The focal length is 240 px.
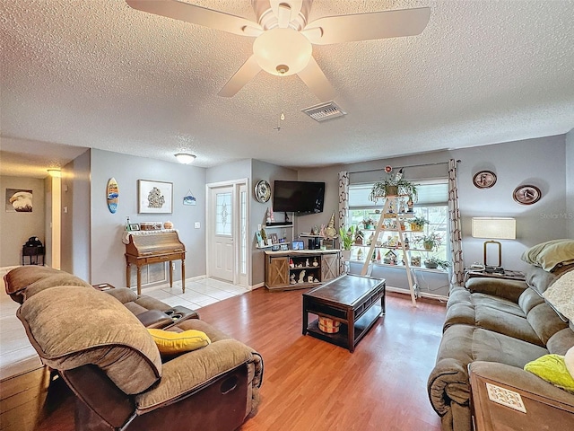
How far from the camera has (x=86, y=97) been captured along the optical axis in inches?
83.1

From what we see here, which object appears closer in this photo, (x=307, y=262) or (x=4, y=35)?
(x=4, y=35)

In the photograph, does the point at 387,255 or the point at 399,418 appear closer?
the point at 399,418

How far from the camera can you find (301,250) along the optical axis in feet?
16.2

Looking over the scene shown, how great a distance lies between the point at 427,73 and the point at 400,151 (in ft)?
7.68

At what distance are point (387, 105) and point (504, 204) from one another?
2.72 m

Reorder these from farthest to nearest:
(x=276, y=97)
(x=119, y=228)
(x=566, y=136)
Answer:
(x=119, y=228)
(x=566, y=136)
(x=276, y=97)

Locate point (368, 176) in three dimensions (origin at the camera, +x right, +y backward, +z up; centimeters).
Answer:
(161, -476, 78)

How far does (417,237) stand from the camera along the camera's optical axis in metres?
4.33

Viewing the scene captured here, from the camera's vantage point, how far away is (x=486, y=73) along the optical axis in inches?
69.4

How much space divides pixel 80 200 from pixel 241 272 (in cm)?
312

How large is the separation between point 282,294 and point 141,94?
3.50 metres

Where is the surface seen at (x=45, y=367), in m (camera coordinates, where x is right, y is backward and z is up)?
(-2.18, -2.16, -1.37)

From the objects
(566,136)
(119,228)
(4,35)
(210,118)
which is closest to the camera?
(4,35)

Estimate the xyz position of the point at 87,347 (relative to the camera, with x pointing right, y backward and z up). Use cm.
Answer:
(-72, -86, -47)

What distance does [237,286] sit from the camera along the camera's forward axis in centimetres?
470

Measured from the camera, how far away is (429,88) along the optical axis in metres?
1.98

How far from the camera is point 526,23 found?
131 cm

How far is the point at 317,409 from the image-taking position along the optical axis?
1.74 m

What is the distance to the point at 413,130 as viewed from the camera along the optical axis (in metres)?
2.99

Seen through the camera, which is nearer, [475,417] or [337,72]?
[475,417]

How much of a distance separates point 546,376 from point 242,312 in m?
3.07

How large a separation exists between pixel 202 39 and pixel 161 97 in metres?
0.90
